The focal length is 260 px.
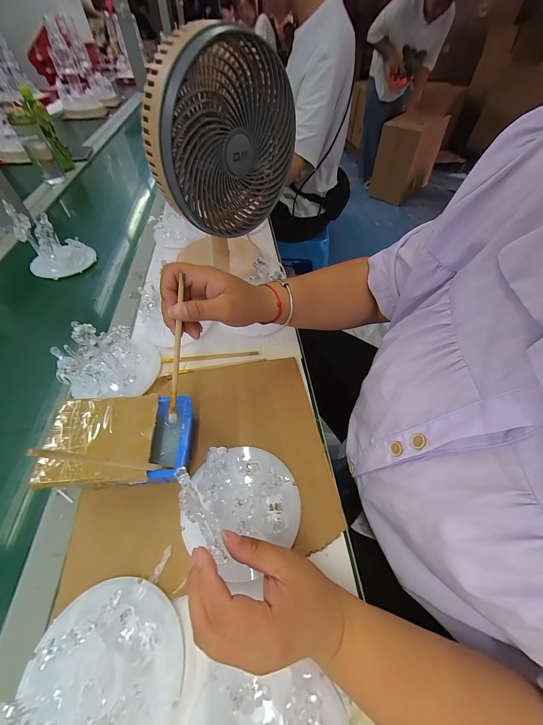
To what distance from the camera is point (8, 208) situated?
506 mm

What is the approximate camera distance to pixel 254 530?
0.27m

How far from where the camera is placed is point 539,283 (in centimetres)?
17.6

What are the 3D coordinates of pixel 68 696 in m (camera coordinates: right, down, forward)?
(-0.161, 0.264, 0.207)

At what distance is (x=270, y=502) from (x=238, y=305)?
0.22m

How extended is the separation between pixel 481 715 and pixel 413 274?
1.133 ft

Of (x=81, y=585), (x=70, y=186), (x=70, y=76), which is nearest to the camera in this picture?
(x=81, y=585)

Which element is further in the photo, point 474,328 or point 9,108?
point 9,108

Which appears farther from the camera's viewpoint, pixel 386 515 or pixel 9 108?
pixel 9 108

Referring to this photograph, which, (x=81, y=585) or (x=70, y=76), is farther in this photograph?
(x=70, y=76)

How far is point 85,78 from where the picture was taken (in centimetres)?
161.3

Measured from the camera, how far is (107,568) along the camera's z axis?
273mm

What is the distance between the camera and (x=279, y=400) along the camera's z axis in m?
0.39

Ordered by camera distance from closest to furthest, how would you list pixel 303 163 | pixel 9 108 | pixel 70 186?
1. pixel 303 163
2. pixel 70 186
3. pixel 9 108

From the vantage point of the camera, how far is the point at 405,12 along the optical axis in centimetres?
166.7

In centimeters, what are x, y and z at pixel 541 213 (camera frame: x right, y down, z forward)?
(19.0, -10.4, 18.4)

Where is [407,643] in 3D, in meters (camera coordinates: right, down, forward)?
(0.109, 0.224, 0.209)

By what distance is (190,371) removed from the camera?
0.41 metres

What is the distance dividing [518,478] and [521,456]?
0.01 meters

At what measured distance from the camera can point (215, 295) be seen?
26.9 cm

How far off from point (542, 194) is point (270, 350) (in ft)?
1.12

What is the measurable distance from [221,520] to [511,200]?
386 mm

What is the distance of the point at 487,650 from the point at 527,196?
1.253 feet
